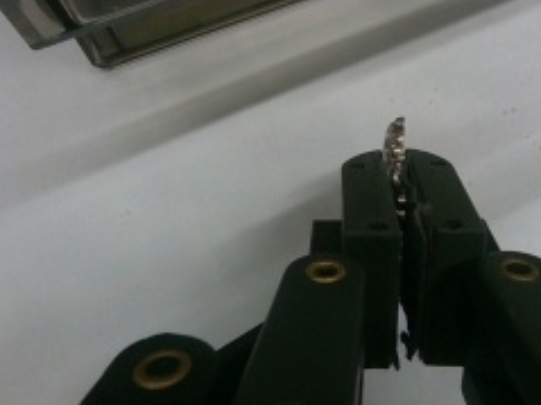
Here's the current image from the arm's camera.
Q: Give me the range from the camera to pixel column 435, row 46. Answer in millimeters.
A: 161 millimeters.
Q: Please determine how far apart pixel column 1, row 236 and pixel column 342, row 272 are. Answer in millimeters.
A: 118 millimeters.
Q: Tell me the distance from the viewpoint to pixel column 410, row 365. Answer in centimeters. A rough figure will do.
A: 12 centimeters.
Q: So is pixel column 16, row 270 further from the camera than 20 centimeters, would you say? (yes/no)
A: No.
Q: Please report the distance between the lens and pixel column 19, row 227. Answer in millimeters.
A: 154 millimeters.
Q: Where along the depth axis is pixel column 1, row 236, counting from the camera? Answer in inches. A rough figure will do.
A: 6 inches.
